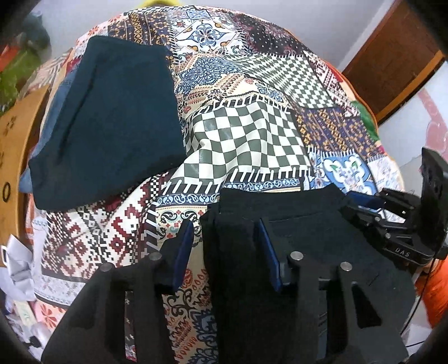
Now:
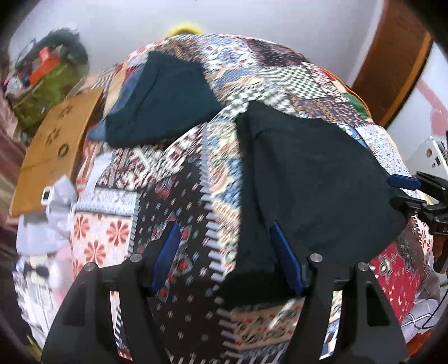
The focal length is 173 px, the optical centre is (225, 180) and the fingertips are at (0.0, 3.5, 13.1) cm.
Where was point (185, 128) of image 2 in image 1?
[127, 185]
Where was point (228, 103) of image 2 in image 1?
[196, 142]
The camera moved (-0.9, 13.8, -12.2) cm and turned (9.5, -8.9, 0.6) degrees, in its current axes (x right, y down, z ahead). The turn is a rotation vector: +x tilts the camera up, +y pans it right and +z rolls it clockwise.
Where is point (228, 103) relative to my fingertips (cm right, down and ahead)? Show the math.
Match in image 1: (196, 142)
Lens distortion: too large to triangulate
Depth by eye ≈ 31.4 cm
Right of the camera ≈ 0.6 cm
Down from the camera ≈ -15.2 cm
Offset = (right, down, depth) − fingertips = (0.6, -15.2, 31.4) − (0.0, 3.5, 13.1) = (0.6, -18.7, 18.3) cm
If I closed now, would that point be between the fingertips? no
